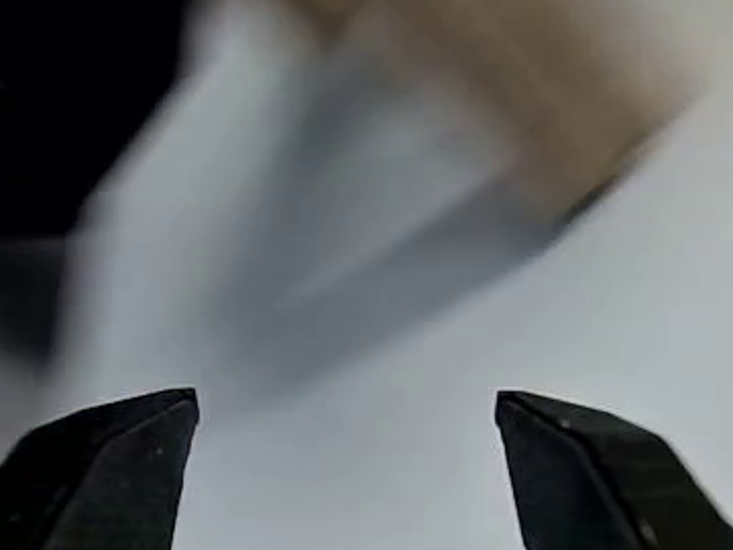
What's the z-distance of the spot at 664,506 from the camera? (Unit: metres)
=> The spot at 664,506 sits about 0.06 metres away.
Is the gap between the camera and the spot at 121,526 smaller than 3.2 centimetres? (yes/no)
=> No
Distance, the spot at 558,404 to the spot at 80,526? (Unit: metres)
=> ~0.06 metres
